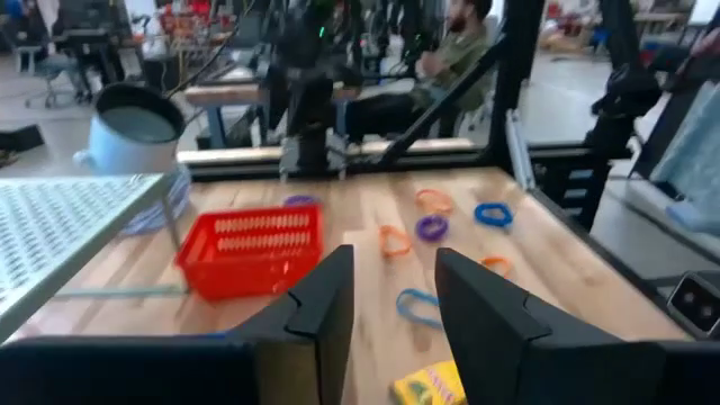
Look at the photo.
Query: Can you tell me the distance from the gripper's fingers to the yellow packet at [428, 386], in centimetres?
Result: 22.0 centimetres
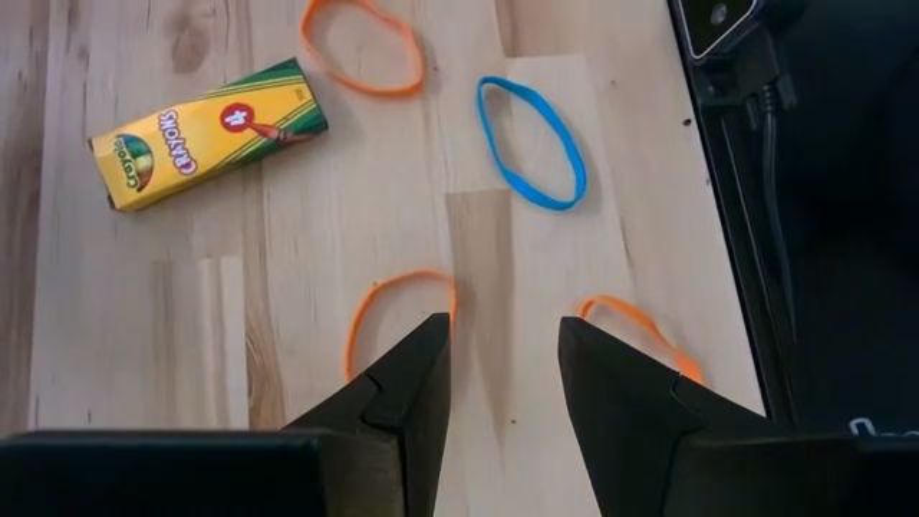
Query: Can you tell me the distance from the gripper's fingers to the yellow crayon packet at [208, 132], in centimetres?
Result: 17.4 centimetres
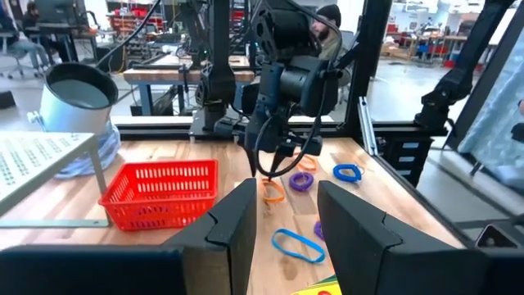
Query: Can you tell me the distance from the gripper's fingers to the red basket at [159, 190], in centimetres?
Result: 39.4 centimetres
